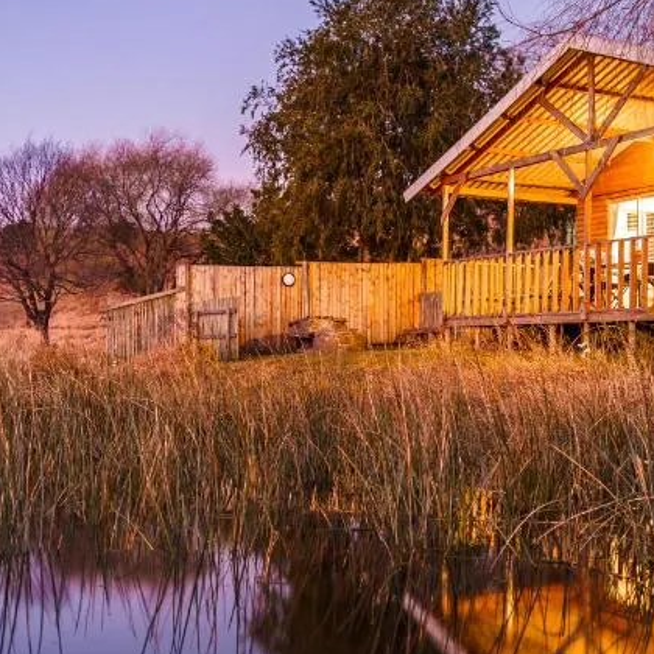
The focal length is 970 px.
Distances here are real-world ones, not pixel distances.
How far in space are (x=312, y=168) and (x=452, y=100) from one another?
4618 mm

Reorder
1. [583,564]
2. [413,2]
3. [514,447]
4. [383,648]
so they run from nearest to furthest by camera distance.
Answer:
[383,648] < [583,564] < [514,447] < [413,2]

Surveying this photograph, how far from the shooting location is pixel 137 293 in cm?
4544

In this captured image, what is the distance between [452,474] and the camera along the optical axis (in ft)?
20.6

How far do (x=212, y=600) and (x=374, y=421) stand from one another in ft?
9.32

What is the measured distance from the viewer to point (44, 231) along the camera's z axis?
41.6 m

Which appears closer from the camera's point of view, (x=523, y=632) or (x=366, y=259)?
(x=523, y=632)

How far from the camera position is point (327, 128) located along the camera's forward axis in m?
28.4

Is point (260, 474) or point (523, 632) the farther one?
point (260, 474)

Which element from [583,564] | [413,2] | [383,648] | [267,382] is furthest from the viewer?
[413,2]

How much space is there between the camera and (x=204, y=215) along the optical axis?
153 feet

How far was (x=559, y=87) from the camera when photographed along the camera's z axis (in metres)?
18.6

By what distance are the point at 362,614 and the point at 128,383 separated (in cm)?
506

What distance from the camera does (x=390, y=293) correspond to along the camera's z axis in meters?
26.4

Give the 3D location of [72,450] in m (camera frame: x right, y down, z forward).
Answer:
(-1.91, 0.93, 7.18)

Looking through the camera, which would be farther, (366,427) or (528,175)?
(528,175)

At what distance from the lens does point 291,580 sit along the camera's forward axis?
5.25m

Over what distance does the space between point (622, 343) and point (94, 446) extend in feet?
31.2

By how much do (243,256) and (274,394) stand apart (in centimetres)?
2715

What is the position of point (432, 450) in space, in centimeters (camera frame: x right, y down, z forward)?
(72, 85, 663)

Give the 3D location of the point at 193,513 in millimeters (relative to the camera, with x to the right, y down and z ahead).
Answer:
(-866, 1210, 6239)

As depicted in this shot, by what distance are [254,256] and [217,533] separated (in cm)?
3008

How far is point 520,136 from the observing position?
2051 centimetres
